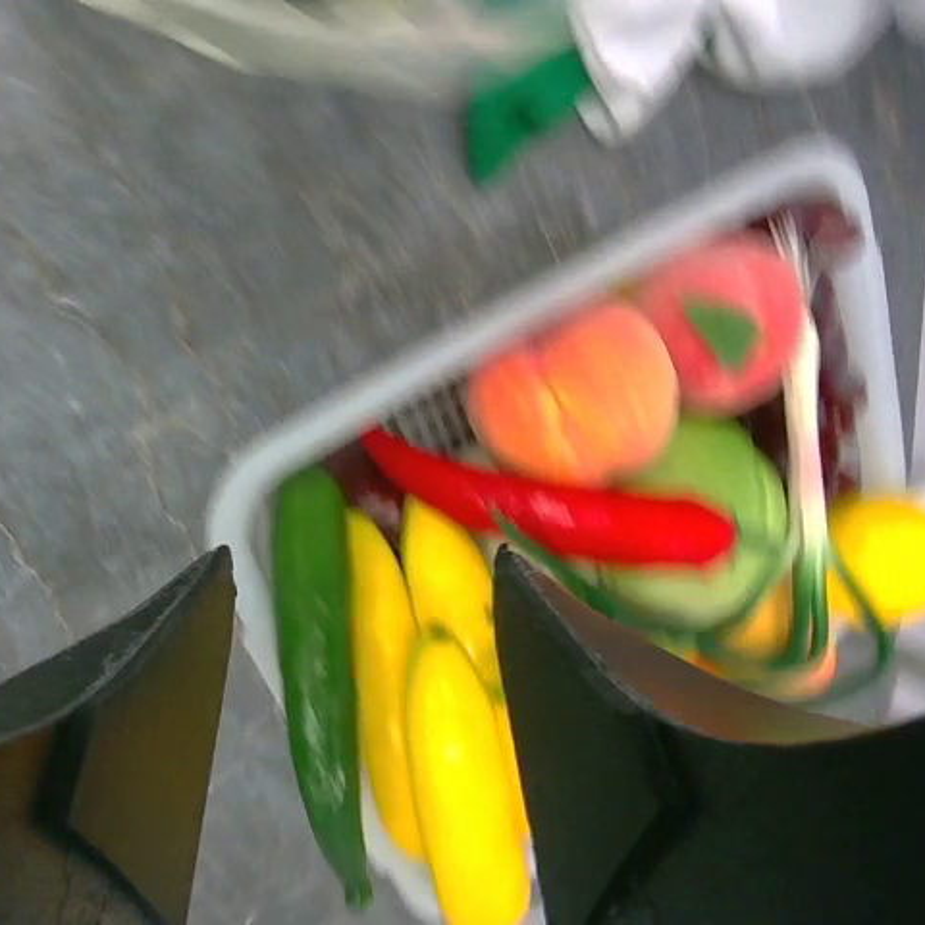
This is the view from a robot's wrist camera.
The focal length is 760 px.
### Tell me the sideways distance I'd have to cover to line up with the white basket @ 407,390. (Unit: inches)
0.6 in right

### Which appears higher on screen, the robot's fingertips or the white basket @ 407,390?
the white basket @ 407,390

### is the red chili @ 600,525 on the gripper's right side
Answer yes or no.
yes

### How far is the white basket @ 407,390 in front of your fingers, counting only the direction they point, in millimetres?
123 mm

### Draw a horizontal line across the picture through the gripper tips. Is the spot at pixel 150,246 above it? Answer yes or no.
yes

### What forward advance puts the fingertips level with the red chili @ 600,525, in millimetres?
85 mm

